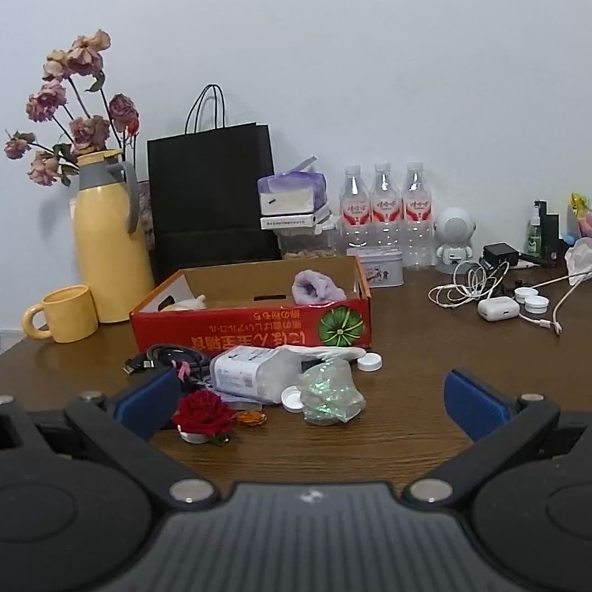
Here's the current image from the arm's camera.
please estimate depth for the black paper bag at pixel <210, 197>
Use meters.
The depth is 0.755 meters.

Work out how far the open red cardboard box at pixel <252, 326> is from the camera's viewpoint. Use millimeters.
It's about 510 millimeters away.

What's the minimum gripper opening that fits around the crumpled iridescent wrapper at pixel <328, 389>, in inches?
2.1 inches, roughly.

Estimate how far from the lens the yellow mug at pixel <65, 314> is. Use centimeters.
Estimated at 58.5 centimeters.

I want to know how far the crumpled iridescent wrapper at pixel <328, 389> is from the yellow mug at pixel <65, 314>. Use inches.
Close to 19.1 inches.

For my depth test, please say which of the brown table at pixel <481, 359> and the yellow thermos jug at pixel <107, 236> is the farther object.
The yellow thermos jug is the farther one.

